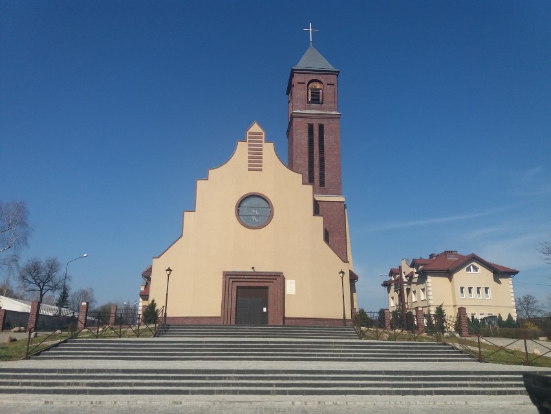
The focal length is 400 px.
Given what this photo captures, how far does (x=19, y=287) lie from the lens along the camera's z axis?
197ft

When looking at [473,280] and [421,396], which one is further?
[473,280]

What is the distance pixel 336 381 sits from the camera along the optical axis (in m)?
11.7

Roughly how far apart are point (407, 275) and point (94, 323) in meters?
34.0

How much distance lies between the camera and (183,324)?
22.9 meters

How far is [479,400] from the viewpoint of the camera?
1118 cm

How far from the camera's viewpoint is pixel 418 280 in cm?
4266

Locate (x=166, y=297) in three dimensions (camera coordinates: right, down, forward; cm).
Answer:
(-656, 545, 2384)

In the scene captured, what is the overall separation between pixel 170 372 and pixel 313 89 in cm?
2691

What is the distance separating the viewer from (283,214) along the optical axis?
26.1 m

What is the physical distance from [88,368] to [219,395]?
14.1ft

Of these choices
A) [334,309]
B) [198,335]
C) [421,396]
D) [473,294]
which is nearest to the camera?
[421,396]

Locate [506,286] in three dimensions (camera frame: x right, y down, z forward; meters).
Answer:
(23.11, 7.95, 39.56)

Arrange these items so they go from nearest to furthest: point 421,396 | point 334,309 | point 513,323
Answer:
point 421,396 < point 334,309 < point 513,323

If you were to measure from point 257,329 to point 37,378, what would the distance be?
11.6 meters

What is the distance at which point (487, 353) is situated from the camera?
685 inches

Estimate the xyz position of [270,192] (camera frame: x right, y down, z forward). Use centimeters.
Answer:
(-37, -95, 2648)

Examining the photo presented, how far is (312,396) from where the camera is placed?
11.1m

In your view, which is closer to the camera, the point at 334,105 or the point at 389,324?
the point at 389,324

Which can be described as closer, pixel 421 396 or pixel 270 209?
pixel 421 396

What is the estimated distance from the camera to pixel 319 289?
81.1 feet

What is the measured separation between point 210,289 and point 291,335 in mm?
6202

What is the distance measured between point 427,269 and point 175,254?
26.4 metres
